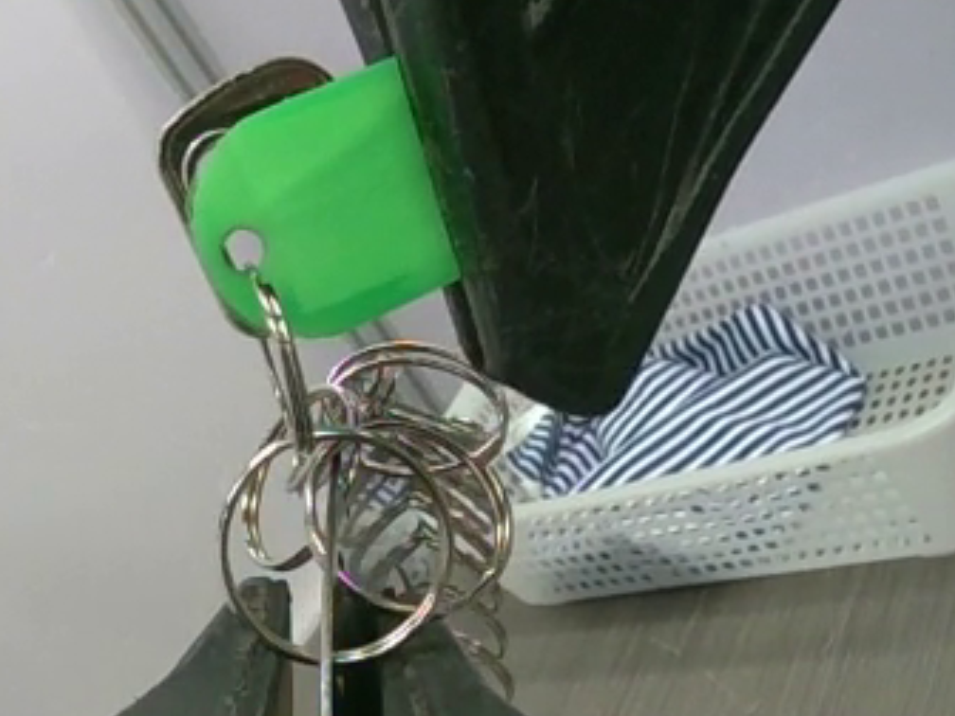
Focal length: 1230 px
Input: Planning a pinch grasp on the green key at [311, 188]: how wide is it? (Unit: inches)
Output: 0.9in
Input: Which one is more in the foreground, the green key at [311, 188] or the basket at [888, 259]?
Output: the green key
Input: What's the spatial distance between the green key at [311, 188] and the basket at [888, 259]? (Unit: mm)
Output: 719mm
